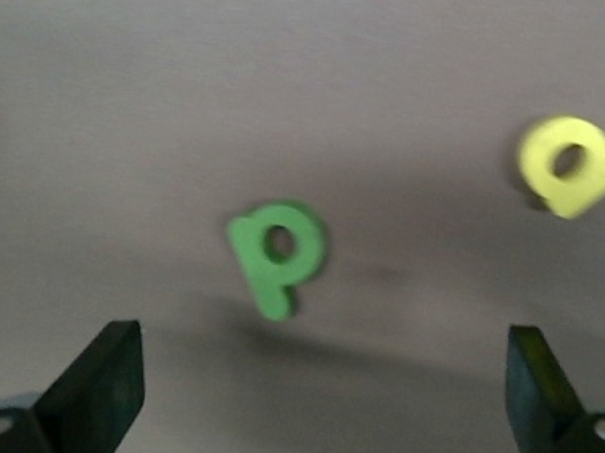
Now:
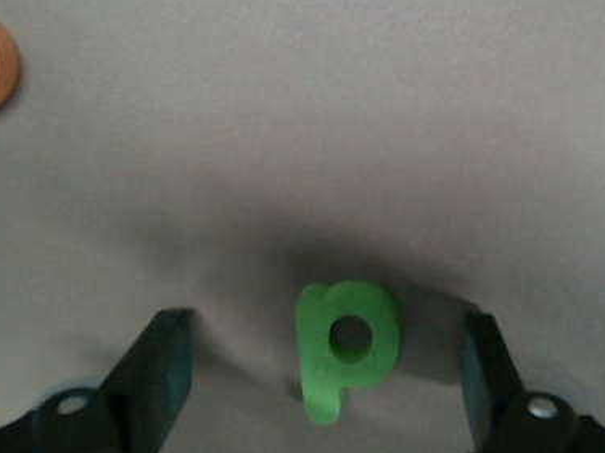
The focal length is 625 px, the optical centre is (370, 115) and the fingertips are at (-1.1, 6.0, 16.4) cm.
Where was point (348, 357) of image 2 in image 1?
[281, 260]
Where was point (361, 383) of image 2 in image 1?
[298, 278]
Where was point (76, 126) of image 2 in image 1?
[32, 144]
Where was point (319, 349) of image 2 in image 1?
[256, 259]
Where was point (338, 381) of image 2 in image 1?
[279, 281]
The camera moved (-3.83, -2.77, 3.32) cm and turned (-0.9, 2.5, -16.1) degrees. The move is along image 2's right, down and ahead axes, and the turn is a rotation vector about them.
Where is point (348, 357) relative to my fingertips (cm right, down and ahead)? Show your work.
In image 1: (281, 260)
Lens distortion: small
Corrected for the turn = (281, 260) rotated by (0.9, -2.5, 16.1) degrees = (218, 217)
Disparity in y = 217 − 357 = -140 px
Pixels from centre = 217 − 115 = 102 px
Depth = (focal length × move down − pixels from centre × move ahead) / disparity = (625 × (-2.77) − 102 × 3.32) / (-140) = (-1731.25 − 338.64) / (-140) = -2069.89 / (-140) = 14.8 cm
Right of the camera = (x − centre x) × depth / focal length = (348 − 370) × 14.8 / 625 = -0.5 cm
Down from the camera = (y − centre y) × depth / focal length = (357 − 115) × 14.8 / 625 = 5.7 cm
From the fingertips = (right, down, depth) − fingertips = (-0.5, 5.7, 14.8) − (-1.1, 6.0, 16.4) = (0.6, -0.3, -1.6) cm
Between the fingers? yes
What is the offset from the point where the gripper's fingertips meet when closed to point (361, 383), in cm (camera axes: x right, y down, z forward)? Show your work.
In image 1: (298, 278)
Lens distortion: small
Corrected for the turn = (298, 278) rotated by (0.9, -2.5, 16.1) degrees = (230, 239)
Disparity in y = 239 − 383 = -144 px
Pixels from centre = 239 − 115 = 124 px
Depth = (focal length × move down − pixels from centre × move ahead) / disparity = (625 × (-2.77) − 124 × 3.32) / (-144) = (-1731.25 − 411.68) / (-144) = -2142.93 / (-144) = 14.9 cm
Right of the camera = (x − centre x) × depth / focal length = (361 − 370) × 14.9 / 625 = -0.2 cm
Down from the camera = (y − centre y) × depth / focal length = (383 − 115) × 14.9 / 625 = 6.4 cm
From the fingertips = (right, down, depth) − fingertips = (-0.2, 6.4, 14.9) − (-1.1, 6.0, 16.4) = (0.9, 0.4, -1.5) cm
Between the fingers? yes
